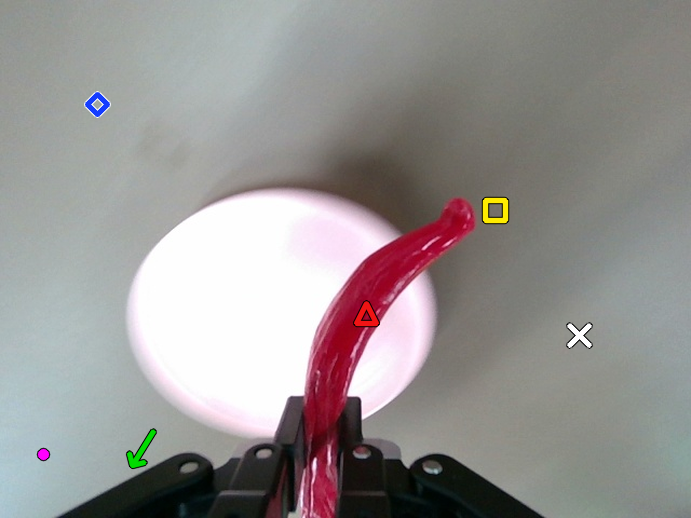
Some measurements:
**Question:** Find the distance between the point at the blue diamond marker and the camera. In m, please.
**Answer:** 0.237 m

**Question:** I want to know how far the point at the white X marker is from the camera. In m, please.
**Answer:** 0.326 m

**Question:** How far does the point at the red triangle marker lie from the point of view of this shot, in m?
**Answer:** 0.137 m

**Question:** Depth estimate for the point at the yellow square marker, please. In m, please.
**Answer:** 0.276 m

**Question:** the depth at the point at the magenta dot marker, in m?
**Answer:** 0.362 m

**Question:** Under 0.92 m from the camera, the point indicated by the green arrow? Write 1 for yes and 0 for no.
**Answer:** 1

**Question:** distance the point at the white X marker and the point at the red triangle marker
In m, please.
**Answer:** 0.261 m

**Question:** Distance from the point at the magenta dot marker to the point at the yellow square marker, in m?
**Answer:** 0.424 m

